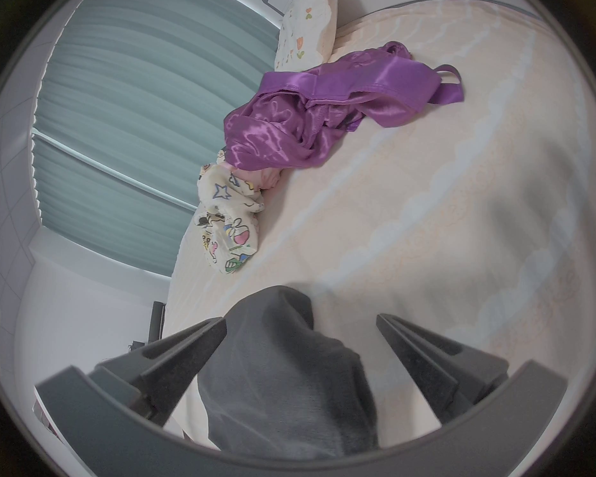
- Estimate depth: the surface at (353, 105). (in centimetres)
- Around 13.8 cm
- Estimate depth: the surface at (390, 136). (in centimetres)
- Around 12.5 cm
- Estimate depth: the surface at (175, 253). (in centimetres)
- Around 198.3 cm
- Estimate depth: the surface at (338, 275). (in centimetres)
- Around 12.2 cm
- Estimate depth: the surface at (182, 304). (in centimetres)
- Around 53.5 cm
